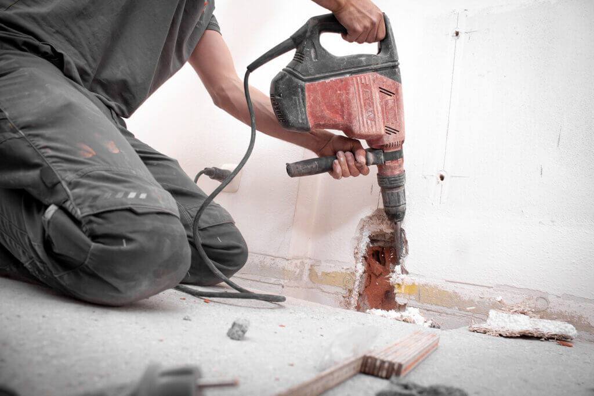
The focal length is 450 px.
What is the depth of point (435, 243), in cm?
120.4
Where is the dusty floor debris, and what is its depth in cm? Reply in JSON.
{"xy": [523, 326], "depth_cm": 98.7}
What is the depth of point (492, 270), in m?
1.135
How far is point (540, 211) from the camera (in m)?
1.103
